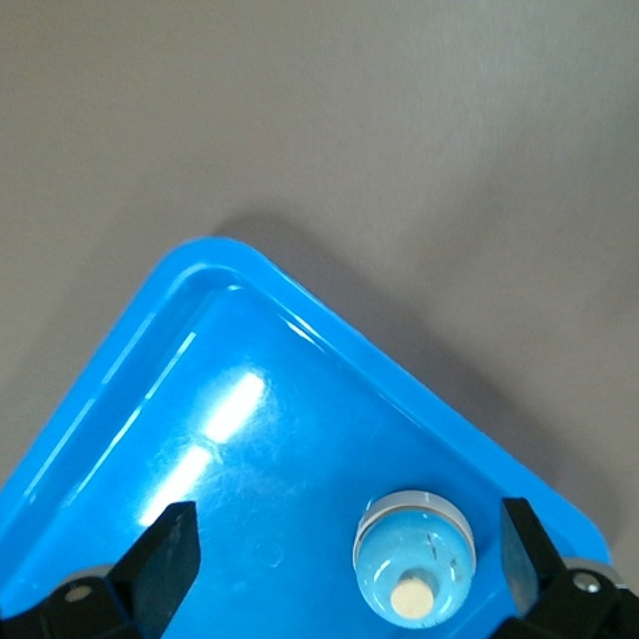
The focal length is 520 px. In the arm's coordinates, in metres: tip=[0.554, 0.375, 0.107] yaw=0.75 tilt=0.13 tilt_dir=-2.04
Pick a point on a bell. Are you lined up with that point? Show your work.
Bell: pixel (414, 570)
Where the gripper would land: (385, 402)
Offset right in the image ≈ 0.018 m
Offset up in the image ≈ -0.072 m
Image right, in the arm's axes = (cos(yaw), sin(yaw)) = (cos(0.75), sin(0.75)) = (0.732, 0.682)
Image up, in the arm's axes = (-sin(yaw), cos(yaw)) = (-0.682, 0.732)
Move = offset right * image right + offset up * image up = 0.018 * (0.732, 0.682) + (-0.072) * (-0.682, 0.732) = (0.062, -0.040) m
Goal = tip + move = (0.554, 0.375) + (0.062, -0.040) = (0.616, 0.335) m
Distance to move = sqrt(0.062^2 + (-0.040)^2) = 0.074 m
Lined up (within 0.02 m)? 0.074 >= 0.02, so no
